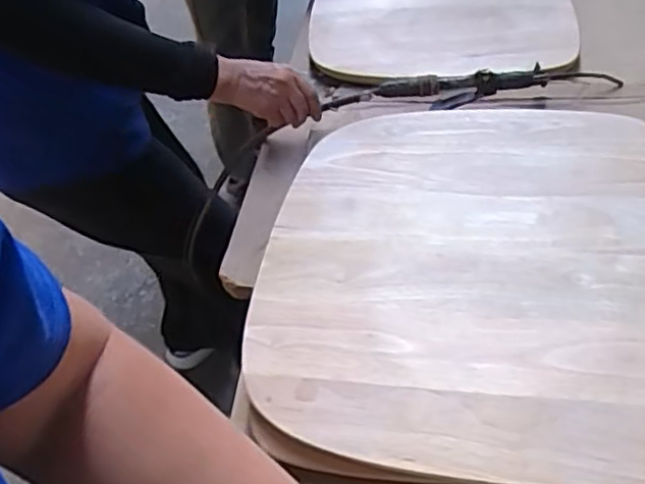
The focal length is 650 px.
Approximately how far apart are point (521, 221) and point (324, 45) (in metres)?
0.513

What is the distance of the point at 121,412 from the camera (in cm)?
37.6

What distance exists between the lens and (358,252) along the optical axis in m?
0.646

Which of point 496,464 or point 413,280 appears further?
point 413,280

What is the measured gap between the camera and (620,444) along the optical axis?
478 mm

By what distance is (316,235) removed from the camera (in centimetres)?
67.3

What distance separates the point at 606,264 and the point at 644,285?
0.037 m

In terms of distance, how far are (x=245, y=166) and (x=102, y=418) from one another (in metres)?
1.443

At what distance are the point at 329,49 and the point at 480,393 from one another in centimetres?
63.9

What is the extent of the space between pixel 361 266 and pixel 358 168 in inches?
5.61

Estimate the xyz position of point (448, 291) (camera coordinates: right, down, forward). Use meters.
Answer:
(0.118, 0.046, 0.602)

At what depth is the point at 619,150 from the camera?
67.1 cm

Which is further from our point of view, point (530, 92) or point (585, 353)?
point (530, 92)

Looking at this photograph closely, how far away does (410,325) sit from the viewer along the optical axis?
58.1 centimetres

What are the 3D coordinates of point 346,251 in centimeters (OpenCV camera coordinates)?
(2.6, 0.8, 64.9)

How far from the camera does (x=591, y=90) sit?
2.754 ft

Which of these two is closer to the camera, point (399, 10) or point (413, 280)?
point (413, 280)

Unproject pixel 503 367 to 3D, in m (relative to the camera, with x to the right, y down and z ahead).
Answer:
(0.152, 0.104, 0.540)

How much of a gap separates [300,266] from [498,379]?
0.219 meters

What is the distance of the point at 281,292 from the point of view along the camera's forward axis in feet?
2.068

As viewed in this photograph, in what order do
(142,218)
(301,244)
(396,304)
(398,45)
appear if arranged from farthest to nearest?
(142,218) → (398,45) → (301,244) → (396,304)

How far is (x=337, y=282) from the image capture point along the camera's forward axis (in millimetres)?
627

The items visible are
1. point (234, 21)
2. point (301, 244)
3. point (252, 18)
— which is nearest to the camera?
point (301, 244)
